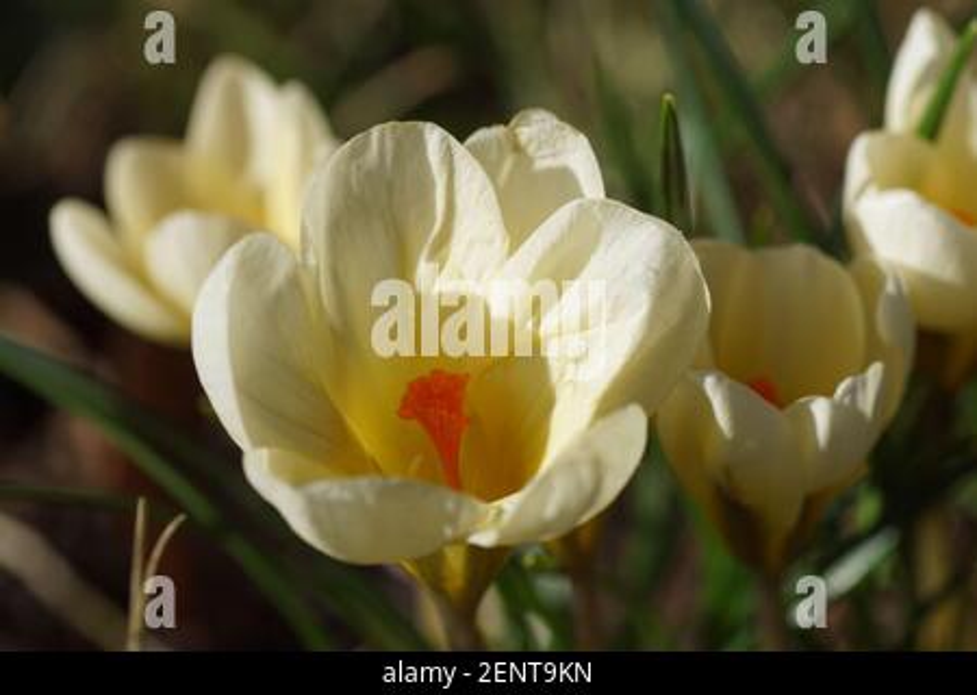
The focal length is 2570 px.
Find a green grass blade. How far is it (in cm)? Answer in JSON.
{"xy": [671, 170], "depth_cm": 26.8}
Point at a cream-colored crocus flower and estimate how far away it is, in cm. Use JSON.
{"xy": [441, 407], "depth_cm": 25.4}
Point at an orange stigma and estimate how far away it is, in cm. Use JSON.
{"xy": [439, 415], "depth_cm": 25.4}
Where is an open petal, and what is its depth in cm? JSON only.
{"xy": [611, 305], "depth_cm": 24.2}
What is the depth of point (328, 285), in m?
0.250
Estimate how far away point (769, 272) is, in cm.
27.7
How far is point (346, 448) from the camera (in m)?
0.254
